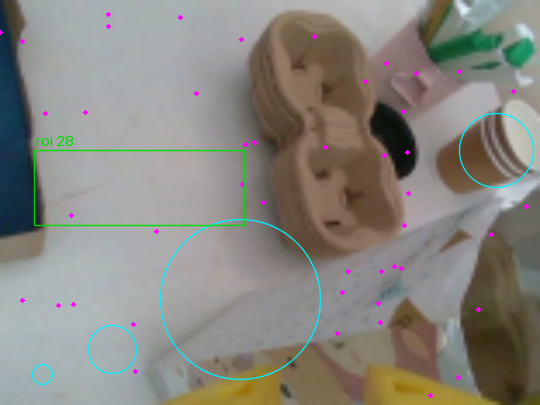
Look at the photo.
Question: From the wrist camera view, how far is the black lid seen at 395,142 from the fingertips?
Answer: about 42.6 cm

